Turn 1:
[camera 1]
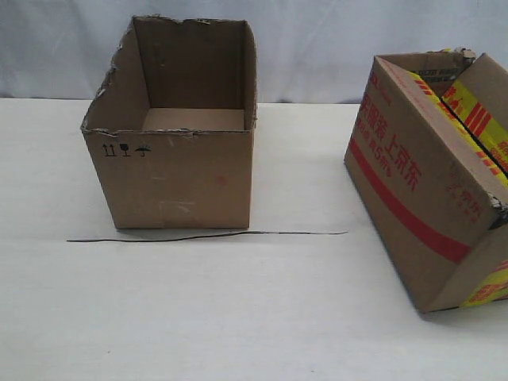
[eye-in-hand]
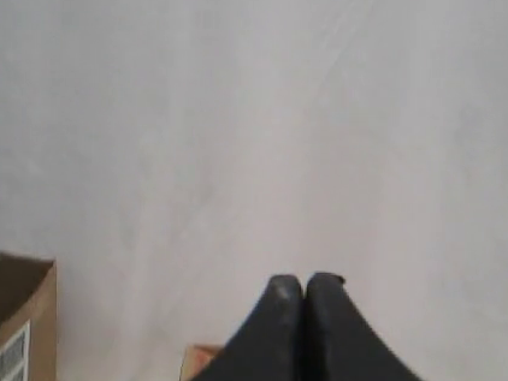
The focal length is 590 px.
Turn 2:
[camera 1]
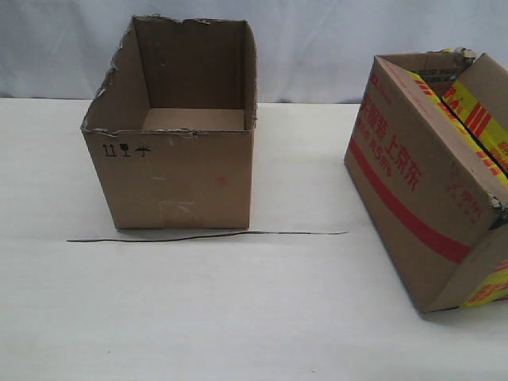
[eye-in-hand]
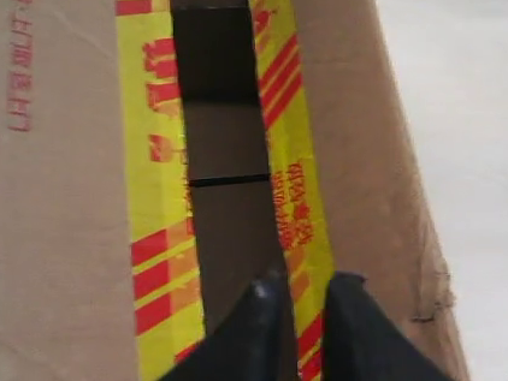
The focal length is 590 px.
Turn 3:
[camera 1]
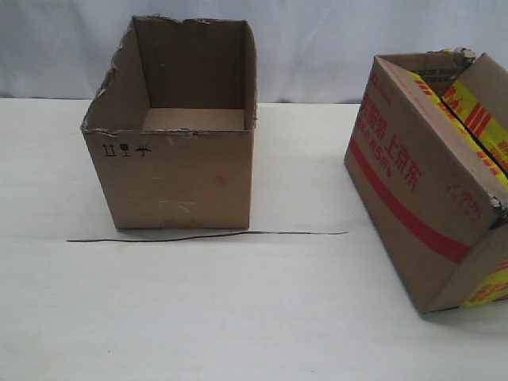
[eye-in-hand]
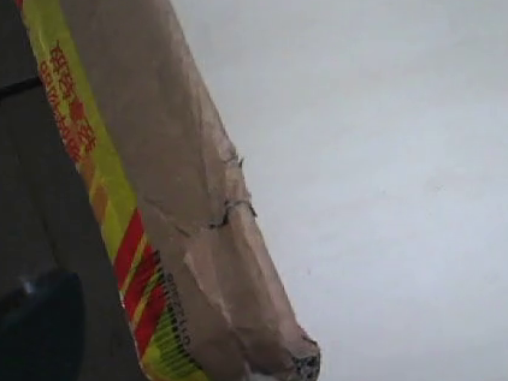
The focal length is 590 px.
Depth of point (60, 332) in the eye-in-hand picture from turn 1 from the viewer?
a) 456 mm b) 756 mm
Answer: b
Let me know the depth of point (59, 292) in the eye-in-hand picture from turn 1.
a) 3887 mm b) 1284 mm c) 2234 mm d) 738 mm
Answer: d
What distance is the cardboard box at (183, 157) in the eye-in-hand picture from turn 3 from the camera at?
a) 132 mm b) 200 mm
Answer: b
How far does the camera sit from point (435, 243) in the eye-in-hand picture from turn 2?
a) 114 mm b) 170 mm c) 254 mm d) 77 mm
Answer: c
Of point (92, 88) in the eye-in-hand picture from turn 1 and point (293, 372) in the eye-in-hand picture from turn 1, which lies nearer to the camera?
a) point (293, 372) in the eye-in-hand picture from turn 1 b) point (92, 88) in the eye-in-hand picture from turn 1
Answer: a
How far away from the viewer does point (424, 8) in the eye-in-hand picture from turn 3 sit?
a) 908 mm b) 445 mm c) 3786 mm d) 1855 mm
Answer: b
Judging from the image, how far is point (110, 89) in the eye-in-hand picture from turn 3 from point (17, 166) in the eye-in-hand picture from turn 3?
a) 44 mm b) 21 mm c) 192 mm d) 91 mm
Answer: c
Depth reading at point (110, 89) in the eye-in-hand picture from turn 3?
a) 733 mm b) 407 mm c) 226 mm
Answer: c
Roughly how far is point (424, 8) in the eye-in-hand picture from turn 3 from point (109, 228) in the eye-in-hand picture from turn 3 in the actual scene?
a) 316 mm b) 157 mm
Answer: a
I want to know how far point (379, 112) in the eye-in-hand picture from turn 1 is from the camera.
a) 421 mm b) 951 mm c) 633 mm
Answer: c
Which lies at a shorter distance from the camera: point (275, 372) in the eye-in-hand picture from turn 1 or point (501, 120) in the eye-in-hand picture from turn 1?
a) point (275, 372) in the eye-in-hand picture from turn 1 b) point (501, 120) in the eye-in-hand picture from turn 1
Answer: a
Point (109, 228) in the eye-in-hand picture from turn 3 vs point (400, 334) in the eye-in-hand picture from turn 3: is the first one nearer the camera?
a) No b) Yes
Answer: b
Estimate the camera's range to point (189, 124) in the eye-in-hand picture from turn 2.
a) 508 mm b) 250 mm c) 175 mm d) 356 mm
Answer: a
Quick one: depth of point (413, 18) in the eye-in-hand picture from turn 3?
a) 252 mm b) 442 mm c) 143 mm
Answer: b
